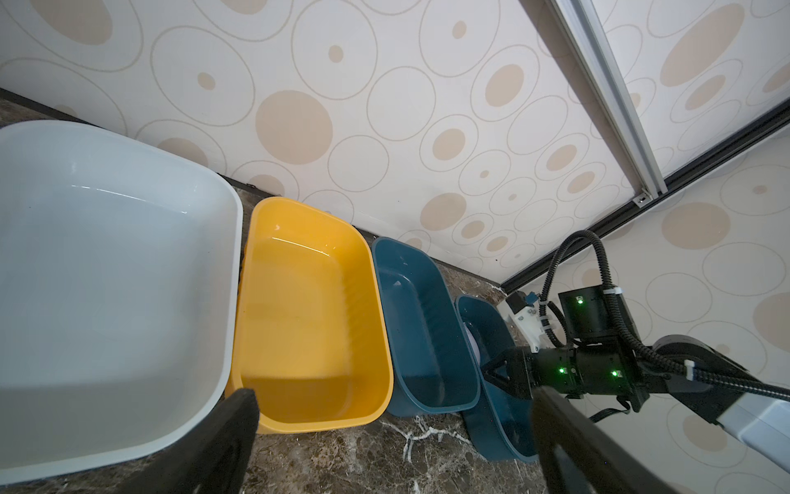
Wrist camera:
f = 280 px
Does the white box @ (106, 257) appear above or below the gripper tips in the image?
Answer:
above
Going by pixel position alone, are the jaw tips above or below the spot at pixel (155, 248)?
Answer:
below
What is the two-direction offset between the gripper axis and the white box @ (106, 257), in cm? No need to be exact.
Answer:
left 26, down 3
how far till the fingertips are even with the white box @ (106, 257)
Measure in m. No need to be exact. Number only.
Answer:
0.16
